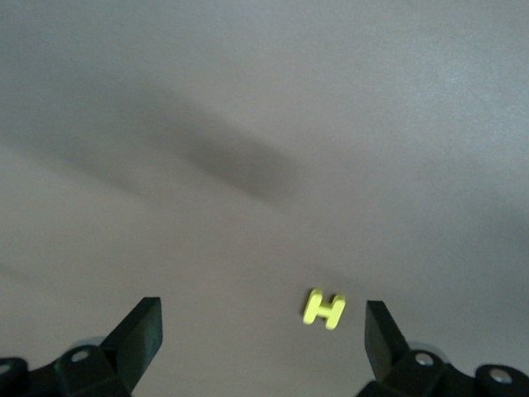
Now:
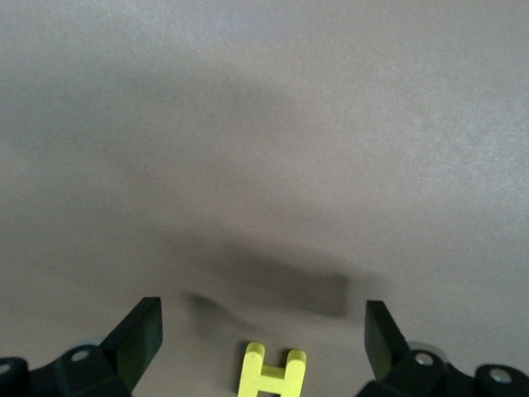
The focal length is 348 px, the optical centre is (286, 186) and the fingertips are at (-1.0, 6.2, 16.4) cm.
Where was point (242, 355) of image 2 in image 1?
[309, 295]
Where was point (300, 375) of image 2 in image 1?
[341, 308]
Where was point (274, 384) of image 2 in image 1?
[325, 312]
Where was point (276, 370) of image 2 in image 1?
[327, 305]
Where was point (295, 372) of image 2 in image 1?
[339, 306]
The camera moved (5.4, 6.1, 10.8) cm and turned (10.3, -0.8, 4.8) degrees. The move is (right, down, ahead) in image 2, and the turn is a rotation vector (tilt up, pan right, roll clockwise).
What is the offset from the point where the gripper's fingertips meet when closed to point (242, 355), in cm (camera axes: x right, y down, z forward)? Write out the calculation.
In image 1: (309, 295)
Lens distortion: small
Corrected for the turn = (309, 295) rotated by (-10.3, 0.8, -4.8) degrees = (328, 366)
Parallax in x = 328 - 242 = 86 px
Pixels from centre = 328 - 286 = 42 px
Depth = (focal length * move right - pixels from centre * move ahead) / parallax = (348 * 5.4 - 42 * 10.8) / 86 = (1879.2 - 453.6) / 86 = 1425.6 / 86 = 16.6 cm
Right of the camera = (x - centre x) * depth / focal length = (242 - 286) * 16.6 / 348 = -2.1 cm
Down from the camera = (y - centre y) * depth / focal length = (355 - 186) * 16.6 / 348 = 8.1 cm
From the fingertips = (right, down, depth) - fingertips = (-2.1, 8.1, 16.6) - (-1.0, 6.2, 16.4) = (-1.1, 1.9, 0.2) cm
Between the fingers? no
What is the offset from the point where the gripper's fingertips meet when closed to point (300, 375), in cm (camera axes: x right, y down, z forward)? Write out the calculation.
In image 1: (341, 308)
Lens distortion: small
Corrected for the turn = (341, 308) rotated by (-10.3, 0.8, -4.8) degrees = (365, 378)
Parallax in x = 365 - 300 = 65 px
Pixels from centre = 365 - 286 = 79 px
Depth = (focal length * move right - pixels from centre * move ahead) / parallax = (348 * 5.4 - 79 * 10.8) / 65 = (1879.2 - 853.2) / 65 = 1026 / 65 = 15.8 cm
Right of the camera = (x - centre x) * depth / focal length = (300 - 286) * 15.8 / 348 = 0.6 cm
Down from the camera = (y - centre y) * depth / focal length = (375 - 186) * 15.8 / 348 = 8.6 cm
From the fingertips = (right, down, depth) - fingertips = (0.6, 8.6, 15.8) - (-1.0, 6.2, 16.4) = (1.6, 2.4, -0.6) cm
Between the fingers? no
